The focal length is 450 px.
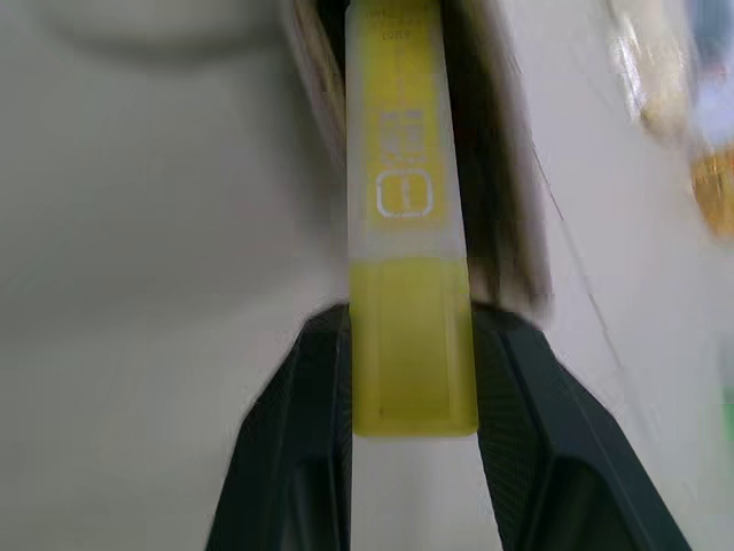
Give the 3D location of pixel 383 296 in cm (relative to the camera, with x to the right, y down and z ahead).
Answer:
(0.4, 0.4, 9.0)

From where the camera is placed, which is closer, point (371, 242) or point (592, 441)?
point (592, 441)

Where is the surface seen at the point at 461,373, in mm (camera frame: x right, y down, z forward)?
(19, 18, 84)

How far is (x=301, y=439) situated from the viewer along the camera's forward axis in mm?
62

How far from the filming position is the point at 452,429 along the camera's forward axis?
0.082m

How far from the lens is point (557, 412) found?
0.063m

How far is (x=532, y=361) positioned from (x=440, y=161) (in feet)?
0.158

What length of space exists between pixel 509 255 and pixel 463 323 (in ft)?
0.110

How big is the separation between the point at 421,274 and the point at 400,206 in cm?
1.6

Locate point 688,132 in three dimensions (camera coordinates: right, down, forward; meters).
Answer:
(0.333, -0.145, 0.455)

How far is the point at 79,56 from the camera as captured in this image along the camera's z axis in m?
0.113

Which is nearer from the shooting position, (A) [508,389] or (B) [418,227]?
(A) [508,389]

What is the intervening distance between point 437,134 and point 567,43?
320 millimetres

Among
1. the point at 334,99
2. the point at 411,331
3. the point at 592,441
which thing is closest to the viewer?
the point at 592,441

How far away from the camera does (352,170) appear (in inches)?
3.92

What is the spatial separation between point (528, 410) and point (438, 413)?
2.2 centimetres

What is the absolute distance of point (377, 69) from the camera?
106 mm

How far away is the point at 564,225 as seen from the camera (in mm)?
272

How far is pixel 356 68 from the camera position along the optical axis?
0.351 ft

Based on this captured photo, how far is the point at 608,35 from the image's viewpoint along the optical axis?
385 mm

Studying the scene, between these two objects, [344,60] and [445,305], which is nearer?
[445,305]

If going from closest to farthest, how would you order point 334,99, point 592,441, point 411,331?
point 592,441
point 411,331
point 334,99

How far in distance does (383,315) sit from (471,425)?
0.026 metres
